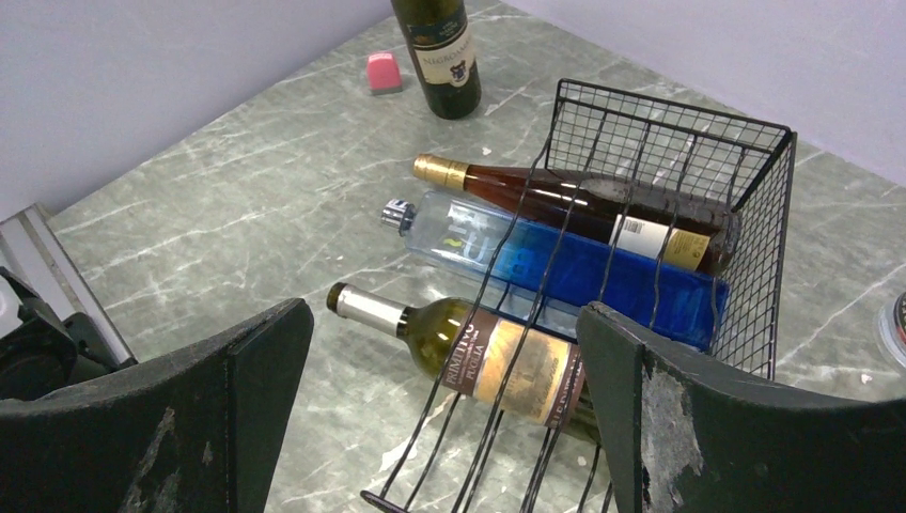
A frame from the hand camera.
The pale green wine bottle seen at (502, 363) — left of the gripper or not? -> No
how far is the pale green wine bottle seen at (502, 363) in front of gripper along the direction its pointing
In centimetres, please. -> Ignoring sideways offset, the pale green wine bottle seen at (502, 363) is ahead of the fingertips along the gripper's axis by 7.9 cm.
